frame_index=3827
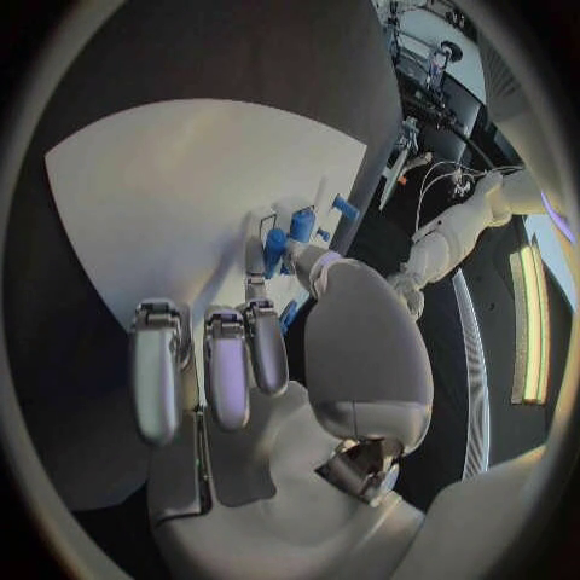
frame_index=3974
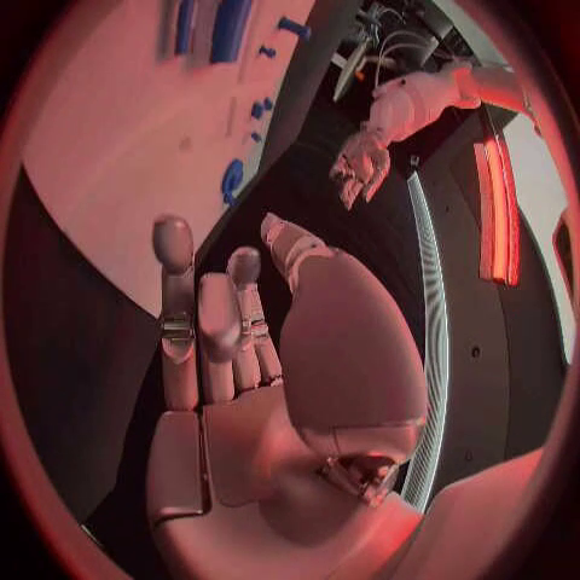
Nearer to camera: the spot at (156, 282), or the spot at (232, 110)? The spot at (232, 110).
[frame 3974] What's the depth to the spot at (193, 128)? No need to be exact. Approximately 0.13 m.
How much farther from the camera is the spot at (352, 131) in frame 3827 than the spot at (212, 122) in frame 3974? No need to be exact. 0.03 m.
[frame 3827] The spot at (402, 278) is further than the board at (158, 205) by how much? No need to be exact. Approximately 0.30 m.
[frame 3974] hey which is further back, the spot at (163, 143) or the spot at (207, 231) The spot at (207, 231).
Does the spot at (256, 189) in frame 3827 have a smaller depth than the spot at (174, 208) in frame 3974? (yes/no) Yes.
